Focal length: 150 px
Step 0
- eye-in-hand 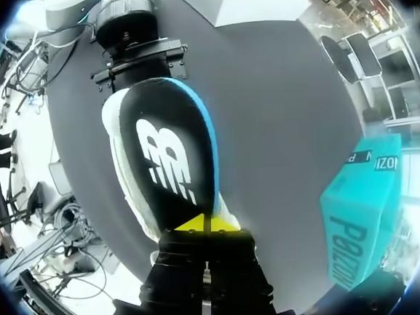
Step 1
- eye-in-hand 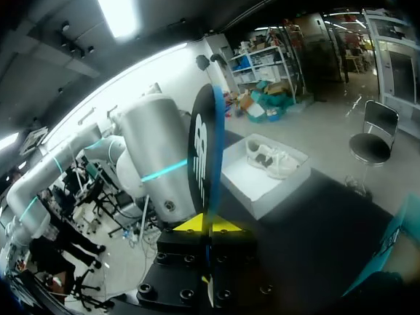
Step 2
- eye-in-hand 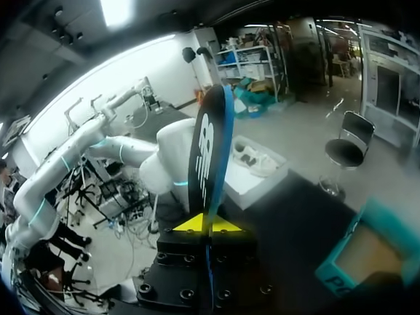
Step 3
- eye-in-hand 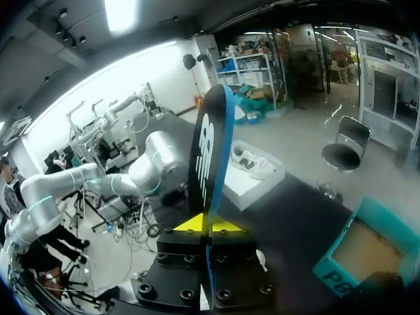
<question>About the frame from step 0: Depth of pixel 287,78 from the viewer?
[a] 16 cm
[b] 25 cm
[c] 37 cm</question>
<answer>b</answer>
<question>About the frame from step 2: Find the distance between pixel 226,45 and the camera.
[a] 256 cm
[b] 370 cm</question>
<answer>b</answer>
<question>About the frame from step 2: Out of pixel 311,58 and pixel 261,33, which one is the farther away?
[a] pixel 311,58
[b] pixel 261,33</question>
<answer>a</answer>
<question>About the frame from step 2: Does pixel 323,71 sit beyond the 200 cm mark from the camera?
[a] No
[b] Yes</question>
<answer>b</answer>
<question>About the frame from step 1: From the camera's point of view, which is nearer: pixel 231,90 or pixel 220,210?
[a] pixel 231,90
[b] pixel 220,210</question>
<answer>b</answer>
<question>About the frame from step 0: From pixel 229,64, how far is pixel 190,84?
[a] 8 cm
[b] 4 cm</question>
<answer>a</answer>
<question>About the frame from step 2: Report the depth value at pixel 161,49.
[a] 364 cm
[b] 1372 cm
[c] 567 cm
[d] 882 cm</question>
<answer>a</answer>
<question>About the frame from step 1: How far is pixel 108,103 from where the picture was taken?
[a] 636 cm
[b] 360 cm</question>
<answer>b</answer>
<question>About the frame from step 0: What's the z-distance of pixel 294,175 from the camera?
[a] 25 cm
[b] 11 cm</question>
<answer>a</answer>
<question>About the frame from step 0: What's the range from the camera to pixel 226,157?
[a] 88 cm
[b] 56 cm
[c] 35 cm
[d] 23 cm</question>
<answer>d</answer>
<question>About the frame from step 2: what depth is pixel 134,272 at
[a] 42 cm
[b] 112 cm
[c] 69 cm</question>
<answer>b</answer>
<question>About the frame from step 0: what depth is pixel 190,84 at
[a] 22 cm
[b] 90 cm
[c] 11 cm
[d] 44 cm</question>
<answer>a</answer>
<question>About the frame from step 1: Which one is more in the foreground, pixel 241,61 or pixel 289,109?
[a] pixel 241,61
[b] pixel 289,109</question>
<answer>b</answer>
